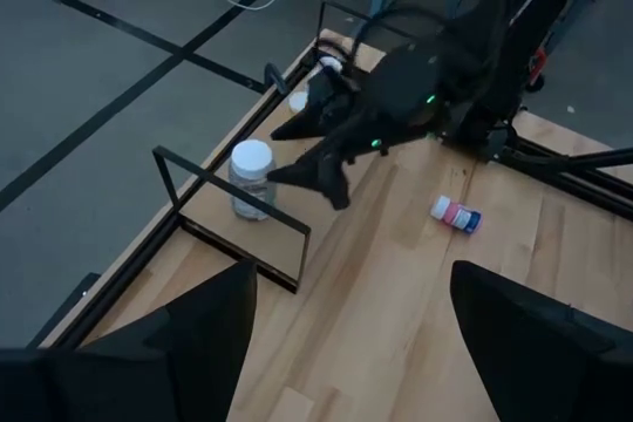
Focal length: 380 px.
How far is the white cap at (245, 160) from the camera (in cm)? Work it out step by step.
Actual span: about 4.9 cm
Opposite edges: (231, 160), (272, 160)
Span in pixels = 272 - 231 = 41 px
Distance from the camera = focal length * actual span / span in pixels = 380 * 4.9 / 41 = 45.4 cm
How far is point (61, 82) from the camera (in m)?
1.818
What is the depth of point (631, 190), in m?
0.724
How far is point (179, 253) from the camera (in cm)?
55.1
